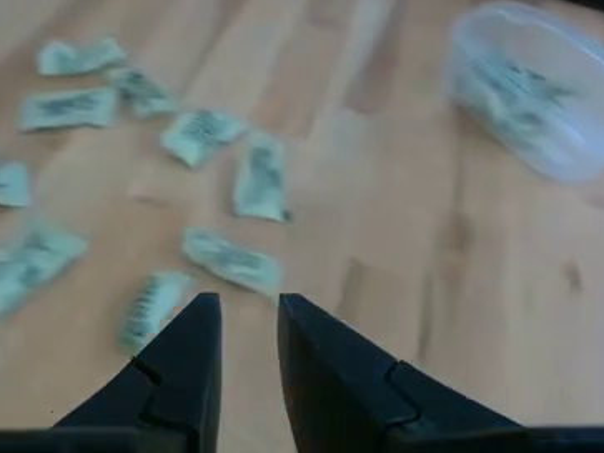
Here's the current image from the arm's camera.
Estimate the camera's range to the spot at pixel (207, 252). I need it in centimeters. 27.2 centimeters.
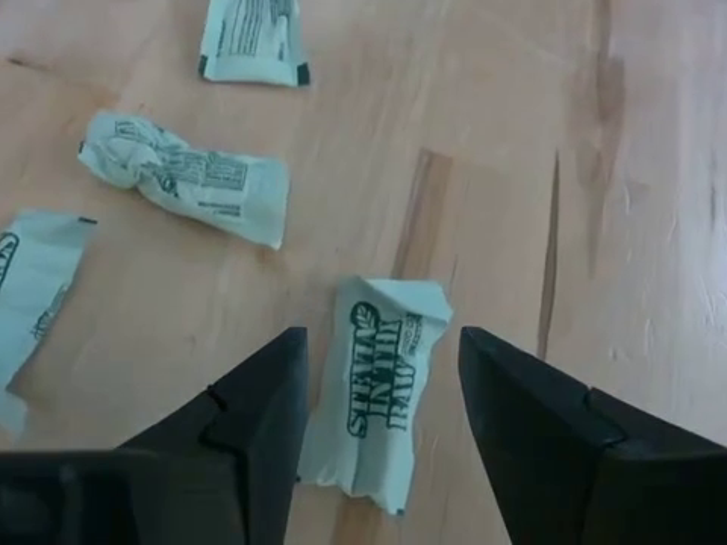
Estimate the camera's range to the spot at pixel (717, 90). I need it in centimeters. 18.4 centimeters.
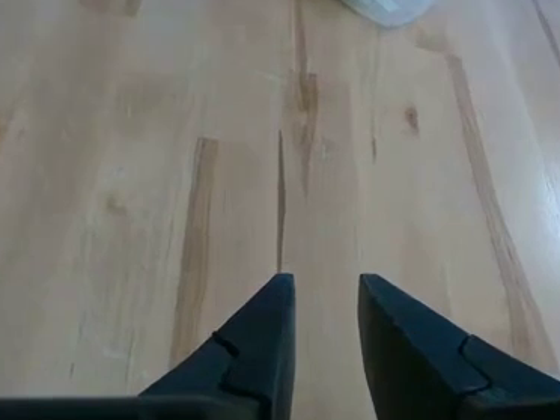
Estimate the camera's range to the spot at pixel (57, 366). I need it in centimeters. 18.3 centimeters.
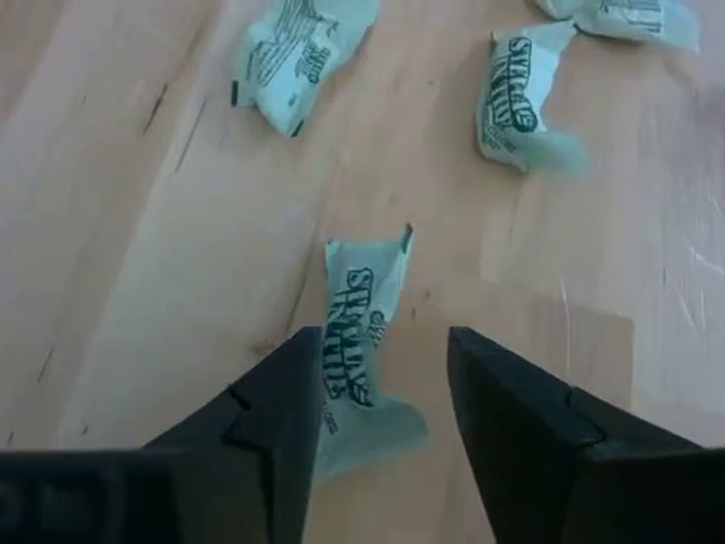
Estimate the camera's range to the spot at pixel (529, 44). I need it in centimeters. 14.0 centimeters.
